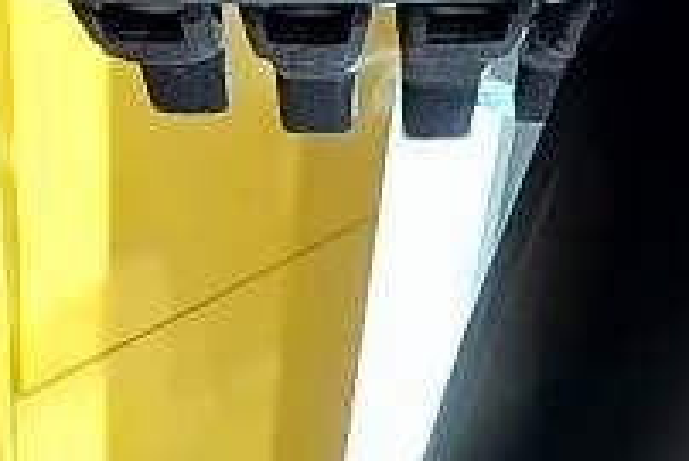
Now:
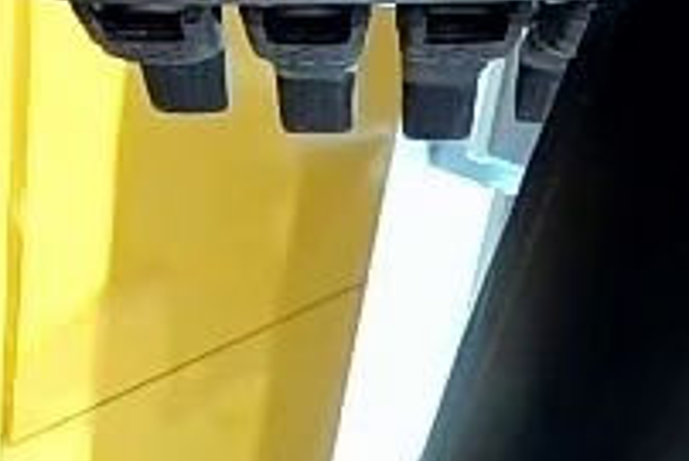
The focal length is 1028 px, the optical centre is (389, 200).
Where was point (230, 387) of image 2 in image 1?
[244, 329]
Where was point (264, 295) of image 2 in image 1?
[275, 232]
